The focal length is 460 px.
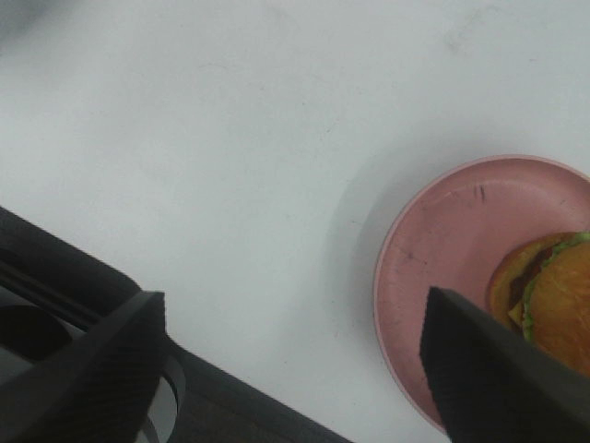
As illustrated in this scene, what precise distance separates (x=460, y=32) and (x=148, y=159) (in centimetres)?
26.3

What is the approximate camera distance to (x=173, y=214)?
0.335 metres

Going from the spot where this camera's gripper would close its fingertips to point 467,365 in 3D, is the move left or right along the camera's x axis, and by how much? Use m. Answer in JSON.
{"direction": "right", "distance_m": 0.035}

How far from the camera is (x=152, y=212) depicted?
33.4cm

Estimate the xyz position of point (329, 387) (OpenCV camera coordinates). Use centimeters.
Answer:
(2.5, 13.3, 33.6)

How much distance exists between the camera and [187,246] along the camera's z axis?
1.095 feet

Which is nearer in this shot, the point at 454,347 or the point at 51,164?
the point at 454,347

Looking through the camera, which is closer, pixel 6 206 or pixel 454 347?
pixel 454 347

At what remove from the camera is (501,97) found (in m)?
0.371

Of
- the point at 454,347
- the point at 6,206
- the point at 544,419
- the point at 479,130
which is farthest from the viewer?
the point at 479,130

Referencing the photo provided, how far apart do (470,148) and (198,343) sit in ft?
0.835

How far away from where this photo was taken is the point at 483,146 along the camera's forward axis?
366 millimetres

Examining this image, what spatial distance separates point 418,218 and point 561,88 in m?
0.166

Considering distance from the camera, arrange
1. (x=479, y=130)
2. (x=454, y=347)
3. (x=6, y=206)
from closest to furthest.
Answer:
(x=454, y=347) → (x=6, y=206) → (x=479, y=130)

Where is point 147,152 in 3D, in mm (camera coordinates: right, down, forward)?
(-108, -37, 337)

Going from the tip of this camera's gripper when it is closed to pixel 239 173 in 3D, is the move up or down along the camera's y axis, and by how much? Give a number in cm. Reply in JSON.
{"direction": "up", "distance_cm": 5.4}

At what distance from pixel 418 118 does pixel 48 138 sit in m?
0.275

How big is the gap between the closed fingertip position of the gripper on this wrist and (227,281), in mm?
221

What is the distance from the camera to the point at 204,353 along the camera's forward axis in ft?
1.076

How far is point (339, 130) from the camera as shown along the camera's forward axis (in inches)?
13.94

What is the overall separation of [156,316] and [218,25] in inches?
11.48

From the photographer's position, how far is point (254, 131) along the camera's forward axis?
0.347 metres

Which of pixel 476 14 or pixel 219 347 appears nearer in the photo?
pixel 219 347

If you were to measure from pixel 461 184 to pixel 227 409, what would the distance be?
0.856 metres

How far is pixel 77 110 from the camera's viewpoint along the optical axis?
0.334m

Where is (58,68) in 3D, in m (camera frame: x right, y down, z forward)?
(-0.171, -0.097, 0.334)

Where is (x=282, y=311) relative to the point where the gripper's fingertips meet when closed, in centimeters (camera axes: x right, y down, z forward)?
(-1.0, 4.7, 21.7)
